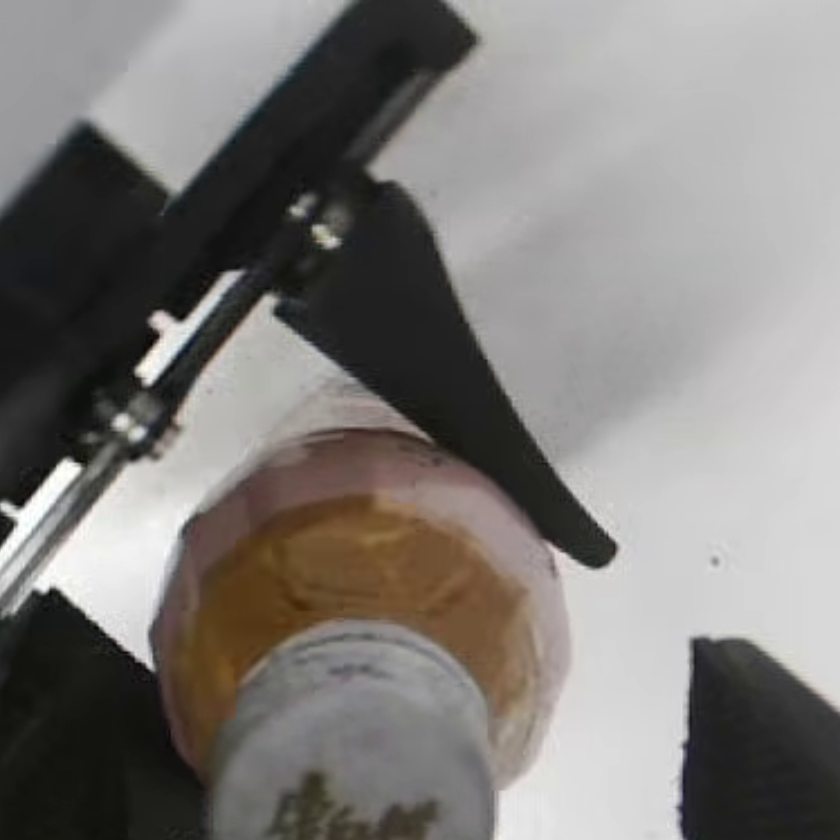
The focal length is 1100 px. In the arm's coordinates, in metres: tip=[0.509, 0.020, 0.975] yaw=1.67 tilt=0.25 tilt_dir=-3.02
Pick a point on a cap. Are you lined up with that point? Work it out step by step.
Cap: at (351, 820)
Going straight down, the gripper lands at: (410, 728)
Error right in the image: about -0.005 m
Error up in the image: about -0.004 m
Image right, in the arm's axes = (cos(yaw), sin(yaw)) = (cos(1.67), sin(1.67)) = (-0.099, 0.995)
Image up, in the arm's axes = (-sin(yaw), cos(yaw)) = (-0.995, -0.099)
Move = error right * image right + error up * image up = -0.005 * (-0.099, 0.995) + (-0.004) * (-0.995, -0.099) = (0.004, -0.005) m
Goal = tip + move = (0.509, 0.020) + (0.004, -0.005) = (0.513, 0.015) m
Distance to move = sqrt(0.004^2 + (-0.005)^2) = 0.006 m
Lined up (within 0.02 m)? 0.006 < 0.02, so yes
